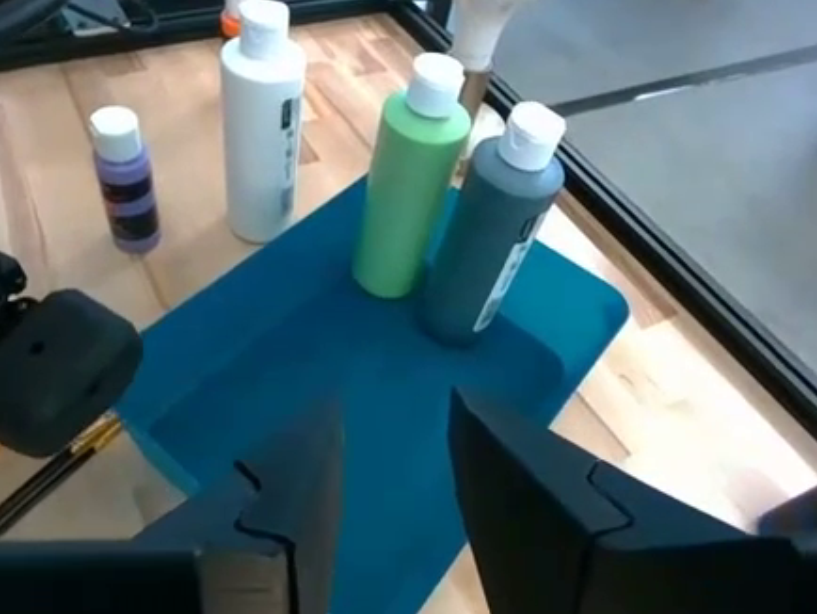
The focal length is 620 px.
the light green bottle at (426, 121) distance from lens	0.326 m.
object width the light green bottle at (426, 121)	0.047 m.
